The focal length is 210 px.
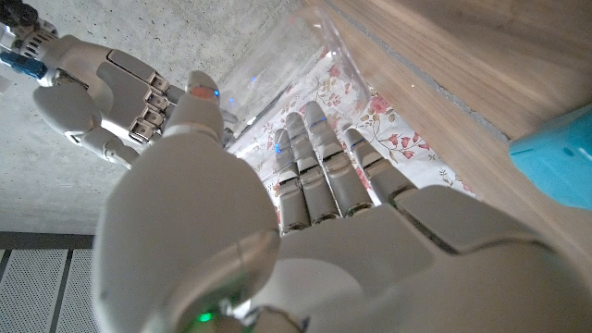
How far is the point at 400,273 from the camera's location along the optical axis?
54mm

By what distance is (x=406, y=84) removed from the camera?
332mm

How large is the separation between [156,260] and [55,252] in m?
1.44

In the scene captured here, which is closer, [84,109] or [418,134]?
[84,109]

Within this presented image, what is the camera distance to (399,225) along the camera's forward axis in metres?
0.06

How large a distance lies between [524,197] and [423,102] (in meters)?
0.16

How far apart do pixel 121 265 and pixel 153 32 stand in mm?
783

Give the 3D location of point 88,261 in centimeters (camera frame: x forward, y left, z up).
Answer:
(103.0, 101.7, -41.1)

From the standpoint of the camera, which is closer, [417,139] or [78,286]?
[417,139]

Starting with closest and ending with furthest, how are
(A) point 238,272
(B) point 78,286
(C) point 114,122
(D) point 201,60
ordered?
(A) point 238,272 < (C) point 114,122 < (D) point 201,60 < (B) point 78,286

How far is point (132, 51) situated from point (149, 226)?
2.638ft

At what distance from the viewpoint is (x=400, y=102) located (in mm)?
423

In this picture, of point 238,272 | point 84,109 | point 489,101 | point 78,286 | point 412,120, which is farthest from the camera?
point 78,286

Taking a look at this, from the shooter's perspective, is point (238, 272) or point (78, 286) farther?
point (78, 286)

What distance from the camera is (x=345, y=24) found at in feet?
1.36

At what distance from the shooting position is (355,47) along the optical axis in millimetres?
461

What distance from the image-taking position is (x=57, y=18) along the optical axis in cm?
51.8

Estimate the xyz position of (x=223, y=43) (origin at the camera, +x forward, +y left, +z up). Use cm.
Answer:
(69.5, 23.0, 39.8)

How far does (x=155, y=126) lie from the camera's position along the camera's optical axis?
26.0cm

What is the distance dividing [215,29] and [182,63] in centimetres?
15.1

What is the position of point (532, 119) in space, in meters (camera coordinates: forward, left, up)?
(0.147, -0.173, 0.034)

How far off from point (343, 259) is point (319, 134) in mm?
84

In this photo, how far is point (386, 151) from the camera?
0.53 metres
